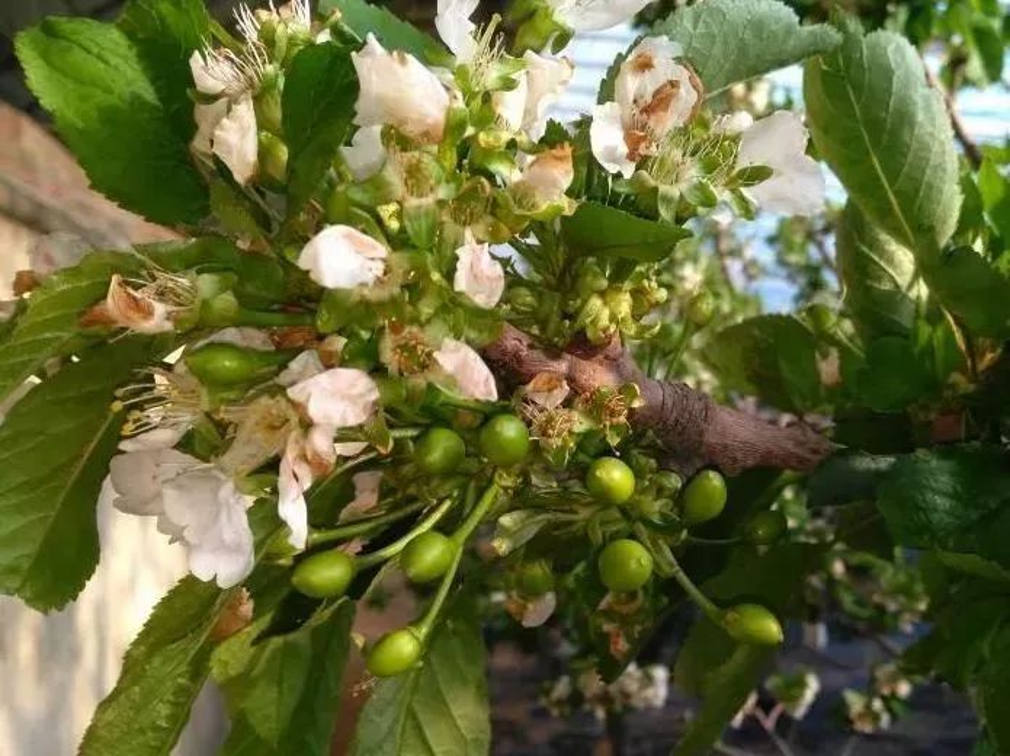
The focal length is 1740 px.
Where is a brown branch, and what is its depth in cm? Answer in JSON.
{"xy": [667, 407], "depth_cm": 26.9}
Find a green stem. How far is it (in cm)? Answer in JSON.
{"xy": [457, 559], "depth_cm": 24.7}
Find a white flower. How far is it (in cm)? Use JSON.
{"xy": [189, 509], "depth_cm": 23.2}
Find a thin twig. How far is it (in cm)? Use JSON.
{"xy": [956, 121], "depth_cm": 46.8}
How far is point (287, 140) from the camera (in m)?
0.228
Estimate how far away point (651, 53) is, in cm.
24.8
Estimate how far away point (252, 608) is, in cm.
26.0
